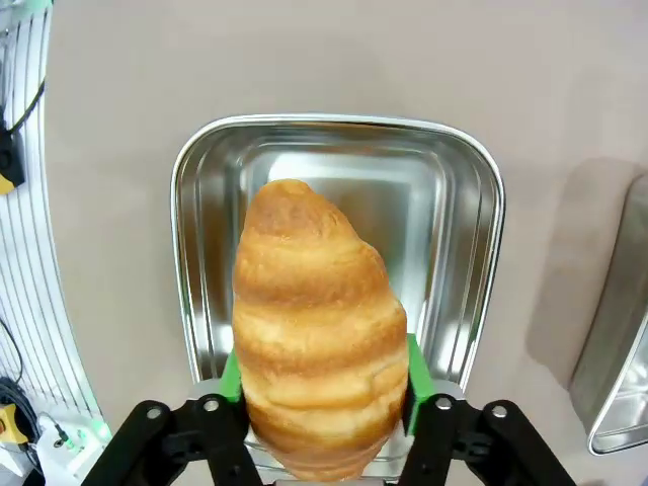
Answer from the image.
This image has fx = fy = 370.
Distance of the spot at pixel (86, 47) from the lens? Roughly 6.7 inches.
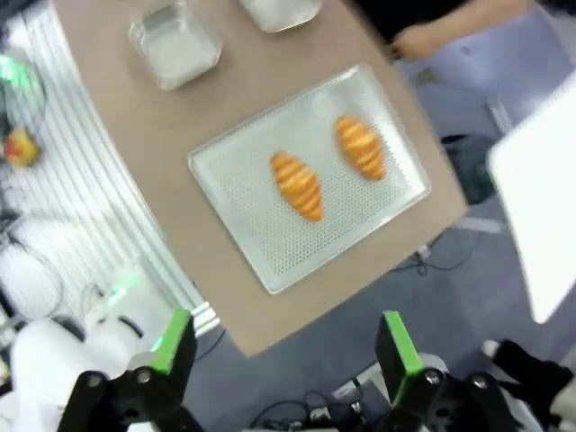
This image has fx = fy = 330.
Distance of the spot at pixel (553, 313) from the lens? Roughly 78.2 inches.
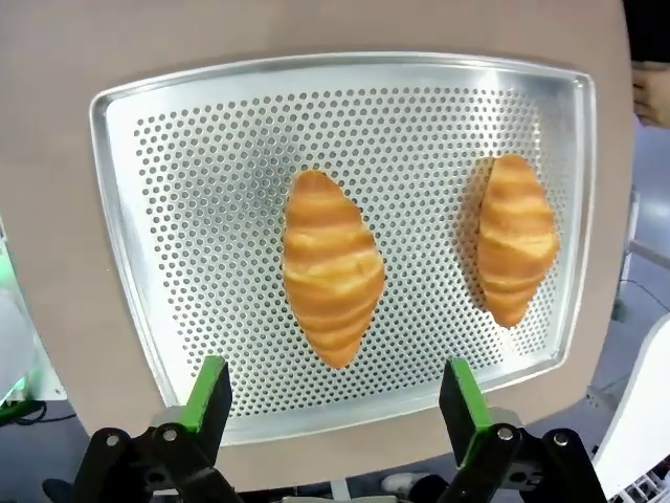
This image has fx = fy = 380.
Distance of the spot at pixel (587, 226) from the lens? Roughly 12.0 inches.
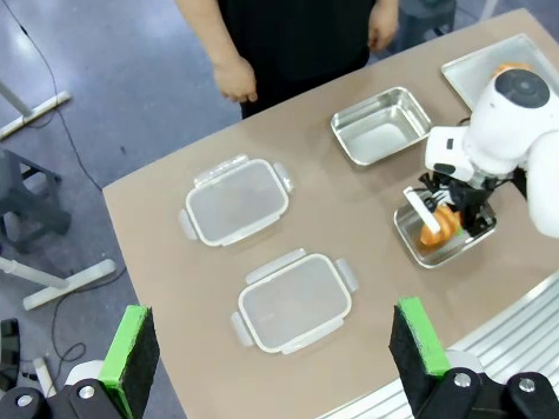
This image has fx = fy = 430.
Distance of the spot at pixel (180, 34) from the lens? Roughly 84.2 inches.
